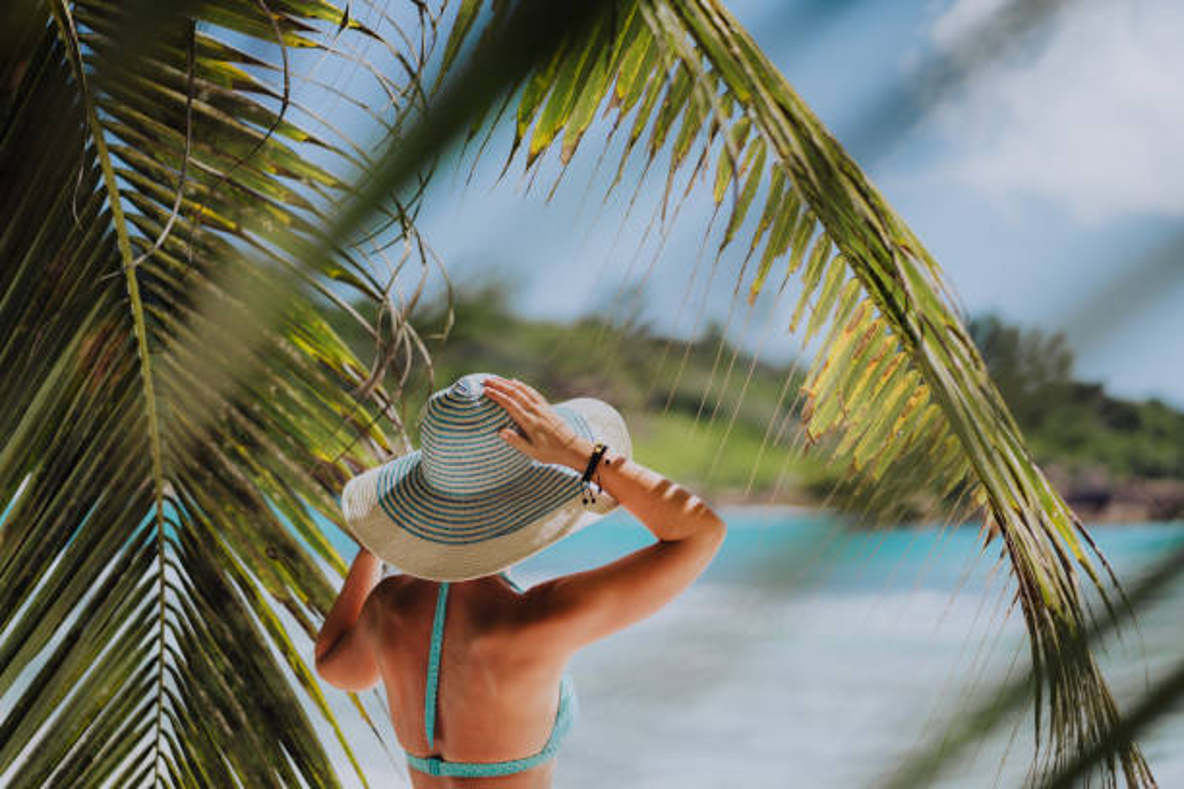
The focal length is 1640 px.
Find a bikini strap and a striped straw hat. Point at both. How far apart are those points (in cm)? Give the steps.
Bikini strap: at (434, 662), depth: about 226.8 cm
Striped straw hat: at (476, 490), depth: about 234.0 cm
Gap in the image plane: about 23.9 cm
Depth gap = 234.0 - 226.8 = 7.2 cm
Distance = sqrt(gap in the image plane^2 + depth gap^2) = sqrt(23.9^2 + 7.2^2) = 25.0 cm
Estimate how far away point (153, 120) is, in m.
2.39
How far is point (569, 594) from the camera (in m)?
2.17
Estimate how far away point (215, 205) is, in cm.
246.4
